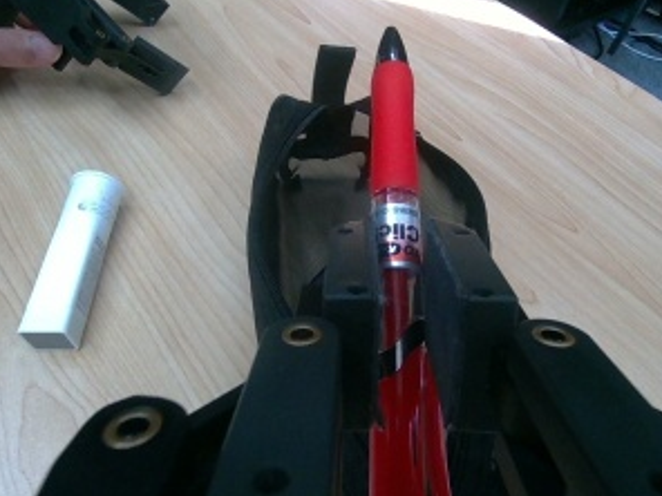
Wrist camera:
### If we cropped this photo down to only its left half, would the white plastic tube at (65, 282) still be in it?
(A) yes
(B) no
A

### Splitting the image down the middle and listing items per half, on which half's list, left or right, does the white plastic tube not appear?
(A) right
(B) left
A

